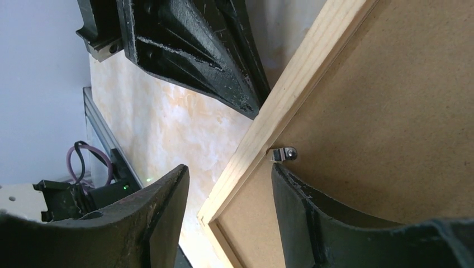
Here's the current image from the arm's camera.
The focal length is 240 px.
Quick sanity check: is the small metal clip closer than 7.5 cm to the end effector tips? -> yep
